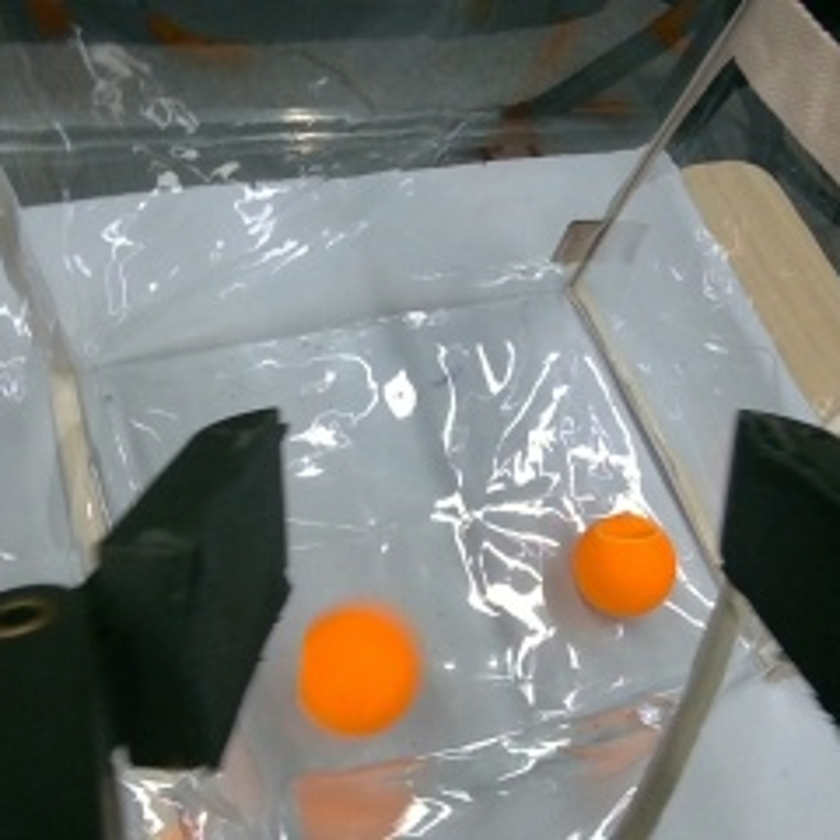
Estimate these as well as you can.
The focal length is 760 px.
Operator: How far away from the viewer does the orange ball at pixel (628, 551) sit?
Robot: 29.0 centimetres, roughly.
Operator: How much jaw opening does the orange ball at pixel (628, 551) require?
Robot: Roughly 3.9 centimetres.
